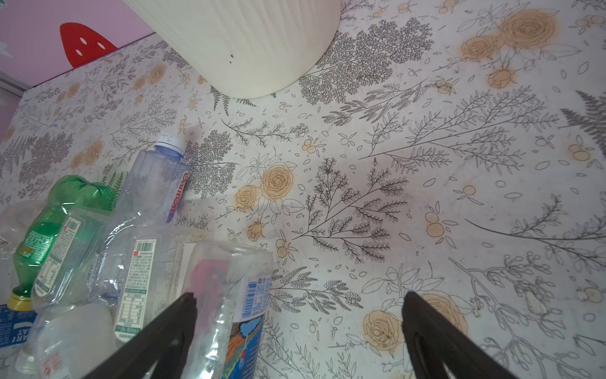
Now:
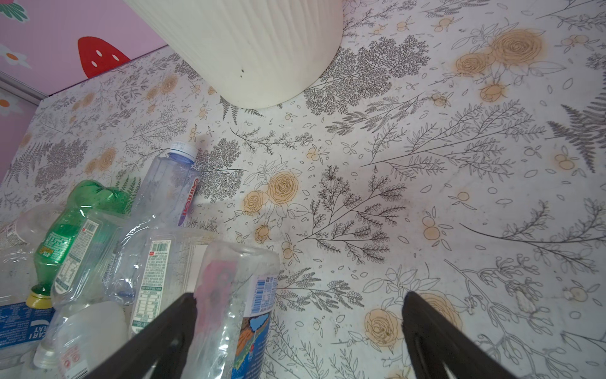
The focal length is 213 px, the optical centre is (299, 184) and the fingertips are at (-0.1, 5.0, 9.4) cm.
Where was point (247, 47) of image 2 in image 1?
[237, 32]
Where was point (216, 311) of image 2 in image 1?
[205, 315]
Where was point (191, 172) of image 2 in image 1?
[180, 166]
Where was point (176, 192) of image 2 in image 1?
[165, 188]
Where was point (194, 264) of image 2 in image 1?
[183, 263]
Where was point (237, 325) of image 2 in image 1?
[229, 328]
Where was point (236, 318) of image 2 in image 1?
[227, 321]
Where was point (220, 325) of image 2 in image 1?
[209, 330]
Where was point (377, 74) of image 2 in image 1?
[377, 60]
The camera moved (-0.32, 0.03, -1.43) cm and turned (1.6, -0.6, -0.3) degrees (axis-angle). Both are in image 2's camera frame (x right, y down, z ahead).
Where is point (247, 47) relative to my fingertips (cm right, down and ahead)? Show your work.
Same point in image 1: (237, 32)
Lens distortion: small
Without the rotation = (237, 32) rotated by (-1.6, 0.6, 0.3) degrees = (241, 41)
Parallax in x = 241 - 247 = -6 px, too small to triangulate
Depth ~ 21.4 cm
Right of the camera ~ -5.3 cm
Down from the camera ~ -13.0 cm
From the fingertips = (right, down, depth) - fingertips = (-5.3, -13.0, 21.4) - (-0.1, 5.0, 9.4) = (-5.2, -18.0, 12.0) cm
Would closing now pinch that exact spot? no
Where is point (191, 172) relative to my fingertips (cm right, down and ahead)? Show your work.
Same point in image 1: (180, 166)
Lens distortion: small
Without the rotation = (180, 166) rotated by (-1.6, 0.6, 0.3) degrees = (183, 171)
Parallax in x = 183 - 191 = -8 px, too small to triangulate
Depth ~ 27.8 cm
Right of the camera = (x - centre x) * depth / focal length = (191 - 299) * 27.8 / 213 = -14.1 cm
Down from the camera = (y - centre y) * depth / focal length = (172 - 184) * 27.8 / 213 = -1.6 cm
From the fingertips = (right, down, depth) - fingertips = (-14.1, -1.6, 27.8) - (-0.1, 5.0, 9.4) = (-14.0, -6.6, 18.4) cm
Would closing now pinch that exact spot? no
